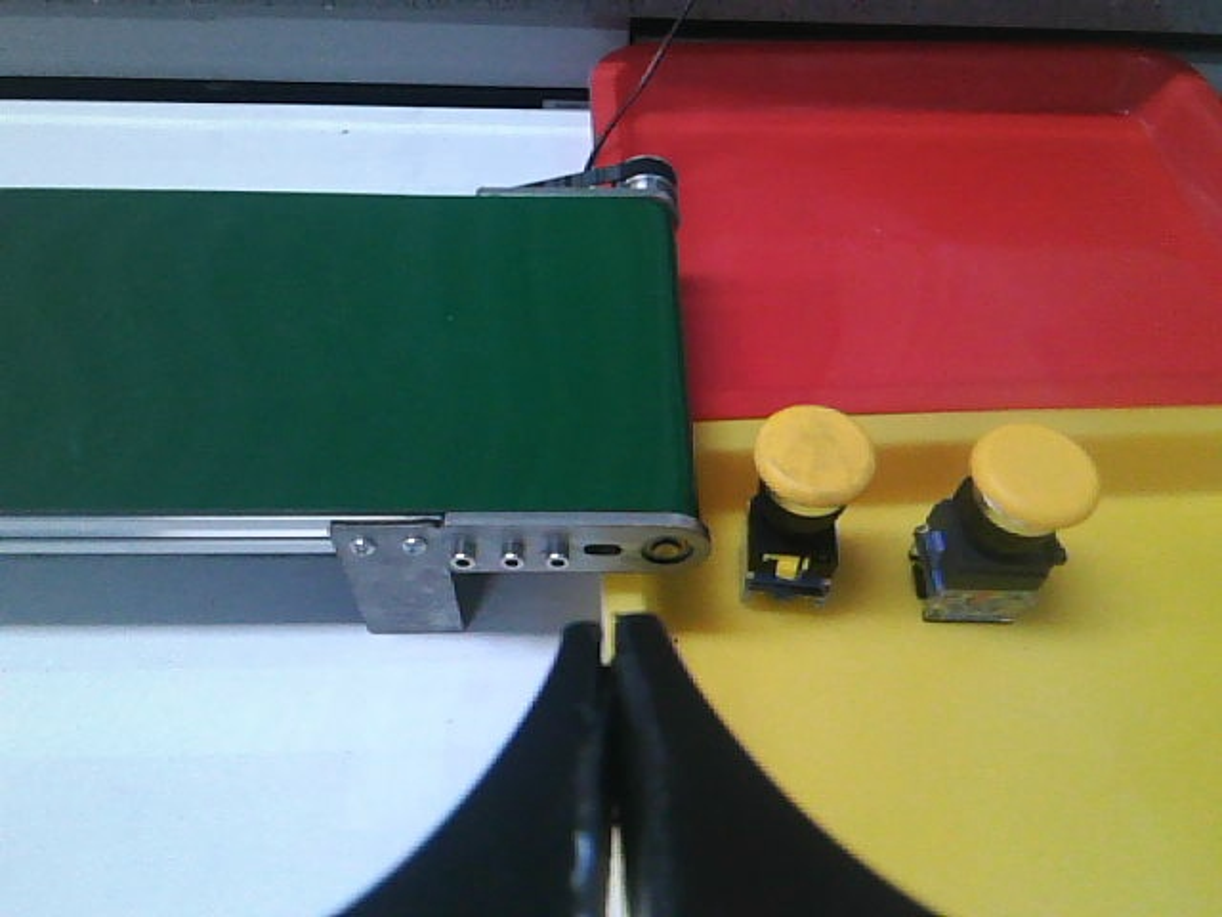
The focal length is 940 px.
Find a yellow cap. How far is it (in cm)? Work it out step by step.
Pixel: (812, 449)
Endpoints: (782, 410), (844, 502)
Size in pixels = sqrt((844 - 782)^2 + (502 - 410)^2) = 111 px
True size: about 3.6 cm
Depth = focal length * true size / size in pixels = 940 * 3.6 / 111 = 30.5 cm
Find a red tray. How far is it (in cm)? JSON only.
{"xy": [930, 228], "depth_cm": 46.8}
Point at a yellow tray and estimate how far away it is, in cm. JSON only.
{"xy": [1024, 768], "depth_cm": 30.4}
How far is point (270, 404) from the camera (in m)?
0.304
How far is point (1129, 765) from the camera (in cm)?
30.5
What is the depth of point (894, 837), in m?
0.291
